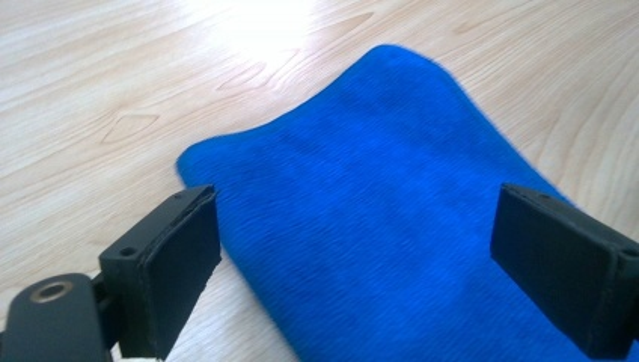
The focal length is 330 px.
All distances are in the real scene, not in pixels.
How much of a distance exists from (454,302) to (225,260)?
3.89 inches

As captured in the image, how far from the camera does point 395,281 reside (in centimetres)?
13.6

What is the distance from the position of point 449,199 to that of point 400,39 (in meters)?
0.133

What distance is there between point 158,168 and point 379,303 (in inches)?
4.90

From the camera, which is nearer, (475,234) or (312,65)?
(475,234)

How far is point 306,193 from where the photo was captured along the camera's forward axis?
15.1 centimetres

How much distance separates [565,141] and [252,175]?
18.4cm

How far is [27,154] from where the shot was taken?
165mm

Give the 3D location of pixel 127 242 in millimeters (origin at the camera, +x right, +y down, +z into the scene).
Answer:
(-39, 12, 66)

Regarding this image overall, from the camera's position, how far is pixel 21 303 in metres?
0.056

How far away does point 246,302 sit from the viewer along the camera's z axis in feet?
0.447

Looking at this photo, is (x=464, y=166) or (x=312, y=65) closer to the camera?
(x=464, y=166)

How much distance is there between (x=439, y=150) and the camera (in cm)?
16.8

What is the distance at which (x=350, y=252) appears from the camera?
14.0 cm

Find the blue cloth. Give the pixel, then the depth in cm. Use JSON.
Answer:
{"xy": [377, 210], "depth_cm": 15.2}

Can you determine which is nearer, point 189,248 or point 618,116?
point 189,248

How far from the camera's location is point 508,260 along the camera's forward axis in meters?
0.080

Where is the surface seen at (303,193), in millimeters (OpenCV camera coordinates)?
(-8, 6, 151)
